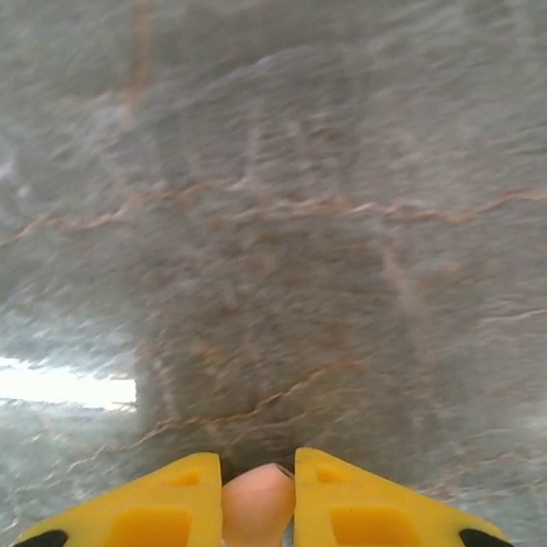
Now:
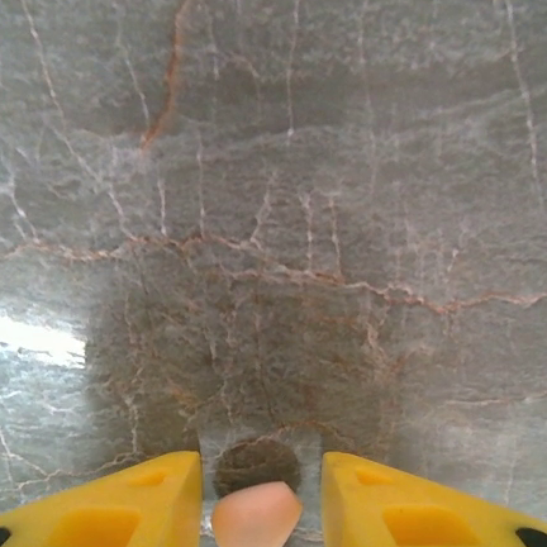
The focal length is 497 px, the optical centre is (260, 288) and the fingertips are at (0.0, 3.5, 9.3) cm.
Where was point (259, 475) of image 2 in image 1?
[301, 427]
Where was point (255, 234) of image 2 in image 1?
[249, 172]
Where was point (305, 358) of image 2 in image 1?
[325, 294]
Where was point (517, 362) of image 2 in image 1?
out of view
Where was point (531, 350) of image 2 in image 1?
out of view
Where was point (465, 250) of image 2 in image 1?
[469, 150]
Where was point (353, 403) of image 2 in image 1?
[384, 335]
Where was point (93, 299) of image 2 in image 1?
[105, 265]
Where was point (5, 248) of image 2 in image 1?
[16, 228]
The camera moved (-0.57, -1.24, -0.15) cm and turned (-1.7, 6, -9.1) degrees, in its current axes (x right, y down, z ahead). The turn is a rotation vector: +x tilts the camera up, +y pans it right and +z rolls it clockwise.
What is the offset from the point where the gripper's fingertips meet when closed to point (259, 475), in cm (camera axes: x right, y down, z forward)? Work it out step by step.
Match in image 1: (301, 427)
Lens distortion: small
With the camera's turn undone = (301, 427) rotated by (1.7, -6, 9.1) degrees = (228, 412)
Disparity in y = 412 - 475 = -63 px
Pixels from centre = 412 - 288 = 124 px
Depth = (focal length · move down - pixels from centre · move ahead) / disparity = (497 · (-1.24) - 124 · (-0.15)) / (-63) = (-616.28 - (-18.6)) / (-63) = -597.68 / (-63) = 9.5 cm
Right of the camera = (x - centre x) · depth / focal length = (259 - 260) · 9.5 / 497 = 0.0 cm
Down from the camera = (y - centre y) · depth / focal length = (475 - 288) · 9.5 / 497 = 3.6 cm
Offset = (right, down, depth) - fingertips = (0.0, 3.6, 9.5) - (0.0, 3.5, 9.3) = (0.0, 0.1, 0.2) cm
Would closing now pinch that exact spot? yes
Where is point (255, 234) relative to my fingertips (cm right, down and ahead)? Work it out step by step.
Match in image 1: (249, 172)
Lens distortion: small
With the camera's turn undone = (249, 172) rotated by (1.7, -6, 9.1) degrees = (217, 151)
Disparity in y = 151 - 234 = -83 px
Pixels from centre = 151 - 288 = -137 px
Depth = (focal length · move down - pixels from centre · move ahead) / disparity = (497 · (-1.24) - (-137) · (-0.15)) / (-83) = (-616.28 - 20.55) / (-83) = -636.83 / (-83) = 7.7 cm
Right of the camera = (x - centre x) · depth / focal length = (255 - 260) · 7.7 / 497 = -0.1 cm
Down from the camera = (y - centre y) · depth / focal length = (234 - 288) · 7.7 / 497 = -0.8 cm
Offset = (right, down, depth) - fingertips = (-0.1, -0.8, 7.7) - (0.0, 3.5, 9.3) = (-0.1, -4.3, -1.6) cm
Would closing now pinch that exact spot? no
